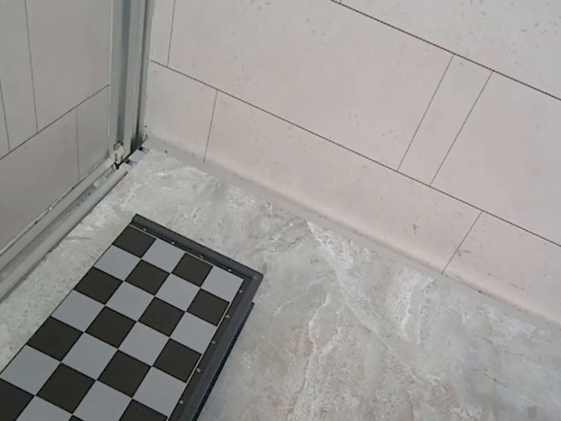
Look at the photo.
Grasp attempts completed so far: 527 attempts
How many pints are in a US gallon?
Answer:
There are 8 pints in a US gallon.
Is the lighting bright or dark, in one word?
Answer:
Bright
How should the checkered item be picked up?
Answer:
Grip it firmly by its edge
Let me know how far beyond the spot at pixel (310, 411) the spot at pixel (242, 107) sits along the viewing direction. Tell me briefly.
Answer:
0.172 metres more distance.
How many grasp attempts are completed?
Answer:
So far, 527 grasp attempts have been completed.
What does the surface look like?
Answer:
It is a pale grey, marbled, stone-like surface.
